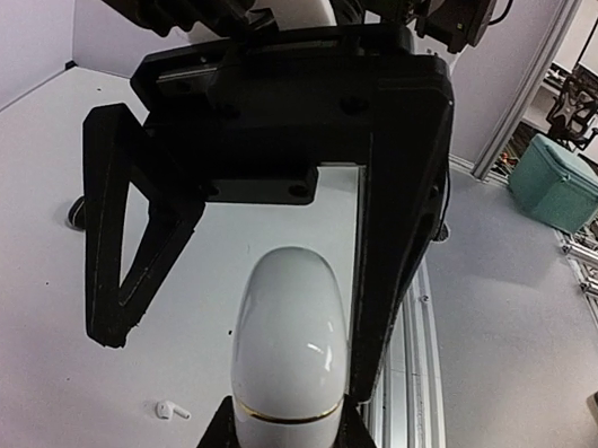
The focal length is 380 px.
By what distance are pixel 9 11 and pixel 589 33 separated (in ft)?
17.634

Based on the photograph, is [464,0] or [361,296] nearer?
[361,296]

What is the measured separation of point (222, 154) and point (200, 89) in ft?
0.095

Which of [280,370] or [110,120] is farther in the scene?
[110,120]

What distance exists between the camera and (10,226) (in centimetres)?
40.6

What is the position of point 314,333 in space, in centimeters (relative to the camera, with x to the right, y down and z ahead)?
(0.3, 2.0, 6.8)

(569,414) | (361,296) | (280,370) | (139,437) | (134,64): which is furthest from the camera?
(134,64)

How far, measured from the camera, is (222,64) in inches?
4.28

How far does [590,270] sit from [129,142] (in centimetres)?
99.1

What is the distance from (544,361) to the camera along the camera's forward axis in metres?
0.491

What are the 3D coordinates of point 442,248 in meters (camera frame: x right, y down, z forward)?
(0.245, 0.043, 0.621)

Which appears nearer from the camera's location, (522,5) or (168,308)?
(168,308)

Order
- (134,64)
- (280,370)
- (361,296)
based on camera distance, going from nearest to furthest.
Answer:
(280,370) < (361,296) < (134,64)

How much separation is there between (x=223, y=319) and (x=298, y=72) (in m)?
0.362

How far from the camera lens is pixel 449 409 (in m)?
0.397

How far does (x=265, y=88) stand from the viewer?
10.4 cm

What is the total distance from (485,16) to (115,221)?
1.408 ft

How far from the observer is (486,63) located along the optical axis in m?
0.719

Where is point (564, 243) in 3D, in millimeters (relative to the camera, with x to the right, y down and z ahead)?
(649, 50, 781)

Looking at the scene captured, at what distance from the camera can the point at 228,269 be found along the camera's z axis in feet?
1.555

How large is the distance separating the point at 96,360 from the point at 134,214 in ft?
0.721

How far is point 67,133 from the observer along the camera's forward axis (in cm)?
57.5

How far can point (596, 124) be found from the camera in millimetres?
3477
